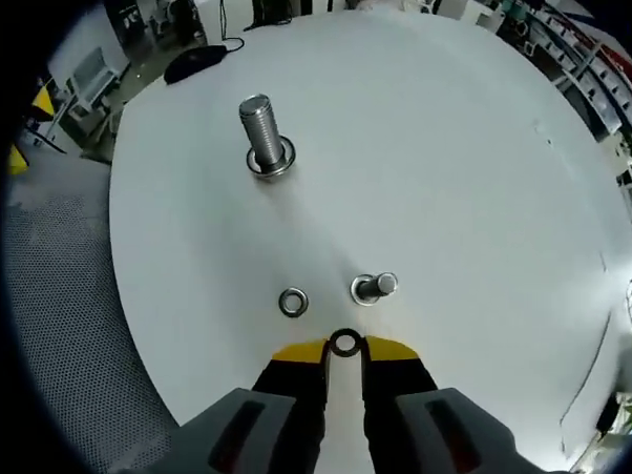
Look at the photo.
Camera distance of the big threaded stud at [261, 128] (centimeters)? 11.9
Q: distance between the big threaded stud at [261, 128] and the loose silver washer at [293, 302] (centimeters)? 11.3
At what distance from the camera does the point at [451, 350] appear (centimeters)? 12.6
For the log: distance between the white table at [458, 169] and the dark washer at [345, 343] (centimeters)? 17.6
